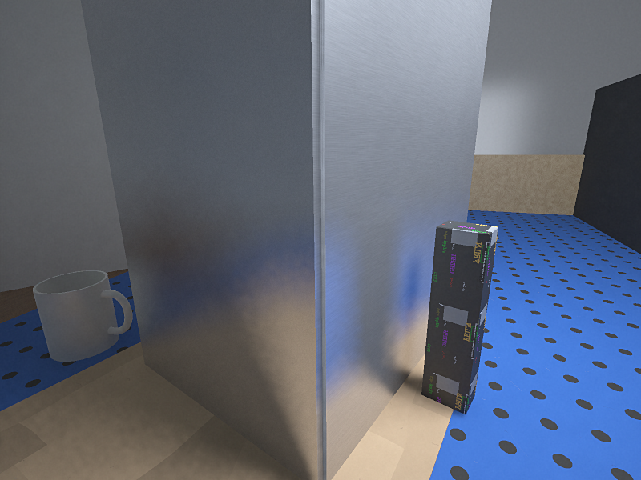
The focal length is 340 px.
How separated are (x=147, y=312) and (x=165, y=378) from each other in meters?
0.09

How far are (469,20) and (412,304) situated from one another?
1.102 feet

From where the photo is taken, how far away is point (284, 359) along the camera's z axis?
0.27 m

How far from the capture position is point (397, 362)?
0.38m

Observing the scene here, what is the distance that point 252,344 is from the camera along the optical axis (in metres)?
0.29

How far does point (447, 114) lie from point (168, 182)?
0.998 ft

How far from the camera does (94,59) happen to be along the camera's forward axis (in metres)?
0.34

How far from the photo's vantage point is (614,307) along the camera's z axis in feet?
1.93

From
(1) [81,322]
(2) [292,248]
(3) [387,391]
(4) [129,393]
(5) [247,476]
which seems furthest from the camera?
(1) [81,322]

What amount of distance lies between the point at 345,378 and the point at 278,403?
0.06m

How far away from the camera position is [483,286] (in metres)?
0.32

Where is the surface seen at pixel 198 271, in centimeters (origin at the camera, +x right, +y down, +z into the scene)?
(-11.4, 2.9, 31.4)

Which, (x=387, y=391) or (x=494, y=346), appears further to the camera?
(x=494, y=346)

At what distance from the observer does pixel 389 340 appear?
348mm

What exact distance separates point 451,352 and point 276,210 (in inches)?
9.65

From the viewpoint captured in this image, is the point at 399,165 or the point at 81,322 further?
the point at 81,322

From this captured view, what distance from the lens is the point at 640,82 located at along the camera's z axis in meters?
0.94

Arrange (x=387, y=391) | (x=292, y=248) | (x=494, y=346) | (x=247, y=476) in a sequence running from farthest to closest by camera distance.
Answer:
(x=494, y=346), (x=387, y=391), (x=247, y=476), (x=292, y=248)

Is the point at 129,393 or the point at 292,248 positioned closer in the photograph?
the point at 292,248

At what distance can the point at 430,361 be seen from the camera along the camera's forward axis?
369mm

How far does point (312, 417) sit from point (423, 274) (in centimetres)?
21.3

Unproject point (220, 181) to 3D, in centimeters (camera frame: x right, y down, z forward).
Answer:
(-7.8, -4.6, 26.5)

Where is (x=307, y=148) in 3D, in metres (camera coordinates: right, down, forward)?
(-0.008, -0.056, 0.207)
